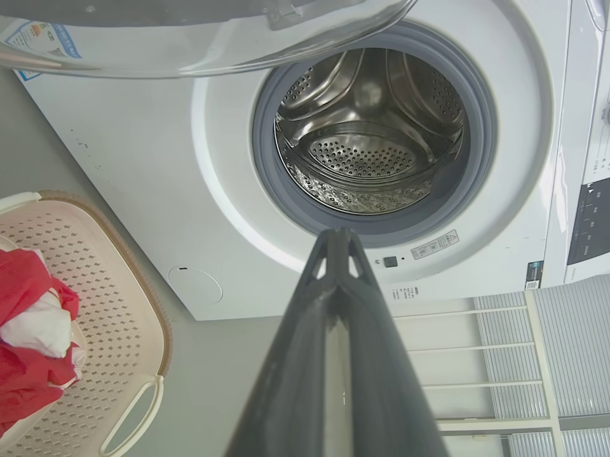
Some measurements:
Q1. How far is the spot at (518, 407) from me, looking through this camera in meters? Format: JSON
A1. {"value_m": 1.61}

Q2. Estimate depth: the spot at (56, 261). (Unit: meters) Format: JSON
A2. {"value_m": 0.47}

Q3. In this picture, how far from the camera is the spot at (436, 350) in meters? Format: JSON
A3. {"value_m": 1.86}

